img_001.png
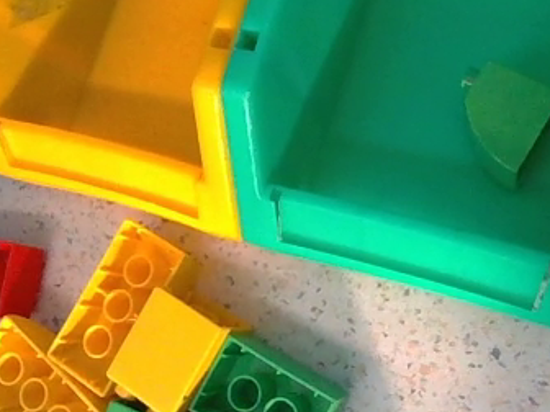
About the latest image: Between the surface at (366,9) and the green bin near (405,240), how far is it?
about 11 cm
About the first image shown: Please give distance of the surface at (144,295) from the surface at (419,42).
about 15 cm
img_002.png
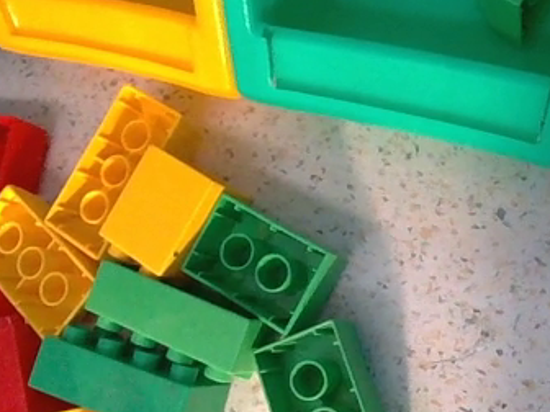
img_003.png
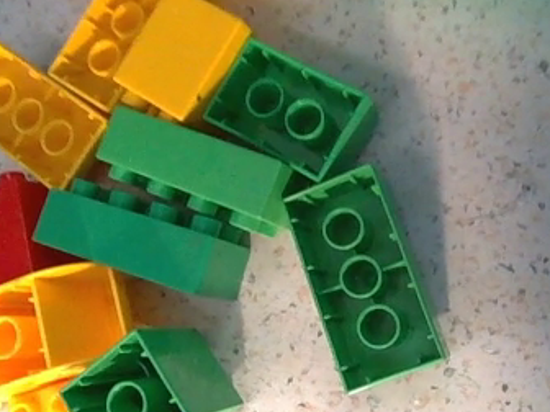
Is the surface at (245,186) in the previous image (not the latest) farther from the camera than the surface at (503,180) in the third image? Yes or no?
yes
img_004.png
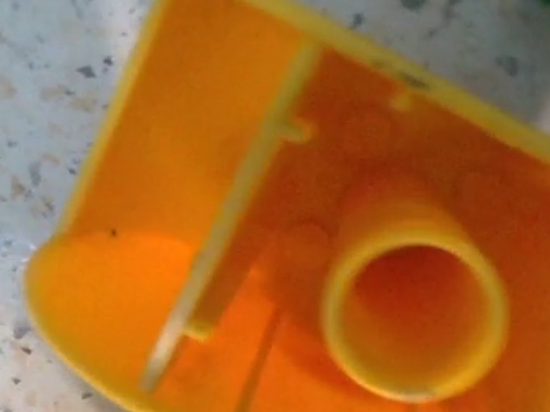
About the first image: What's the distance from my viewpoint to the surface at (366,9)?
about 27 cm
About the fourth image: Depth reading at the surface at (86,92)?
about 9 cm
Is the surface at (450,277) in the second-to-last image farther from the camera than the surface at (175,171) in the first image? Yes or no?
no
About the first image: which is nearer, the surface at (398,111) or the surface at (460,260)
the surface at (460,260)
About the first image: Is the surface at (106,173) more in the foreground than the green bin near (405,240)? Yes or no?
no
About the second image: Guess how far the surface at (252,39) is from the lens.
about 21 cm
